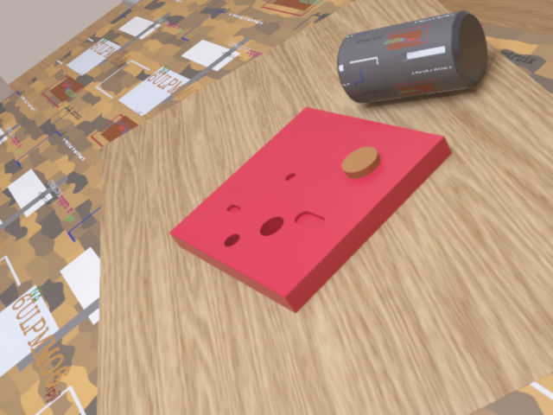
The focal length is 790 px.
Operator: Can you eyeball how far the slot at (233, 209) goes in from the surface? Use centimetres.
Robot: 0.4 cm
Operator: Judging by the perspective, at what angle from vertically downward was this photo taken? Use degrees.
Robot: 58°
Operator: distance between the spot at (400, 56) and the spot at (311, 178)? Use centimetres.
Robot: 13.2 cm
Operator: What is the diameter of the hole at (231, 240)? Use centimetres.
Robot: 1.5 cm
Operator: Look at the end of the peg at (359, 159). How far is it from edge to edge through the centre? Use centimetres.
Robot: 3.2 cm
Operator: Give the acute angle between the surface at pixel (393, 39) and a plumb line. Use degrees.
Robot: 68°
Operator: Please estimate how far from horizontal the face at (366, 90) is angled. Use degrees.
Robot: 82°
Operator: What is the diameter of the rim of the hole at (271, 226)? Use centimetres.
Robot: 2.2 cm
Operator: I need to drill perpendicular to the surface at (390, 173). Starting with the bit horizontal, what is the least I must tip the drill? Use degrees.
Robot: 90°
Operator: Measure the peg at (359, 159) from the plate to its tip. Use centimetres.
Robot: 0.7 cm
